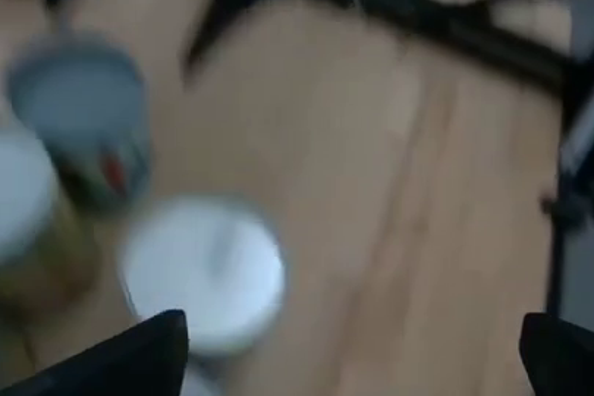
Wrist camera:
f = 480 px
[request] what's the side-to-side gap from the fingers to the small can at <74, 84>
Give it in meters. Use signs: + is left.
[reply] 0.149
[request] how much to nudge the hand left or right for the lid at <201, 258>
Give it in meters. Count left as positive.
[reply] 0.061
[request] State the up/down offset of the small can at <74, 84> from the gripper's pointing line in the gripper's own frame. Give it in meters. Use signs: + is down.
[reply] -0.055
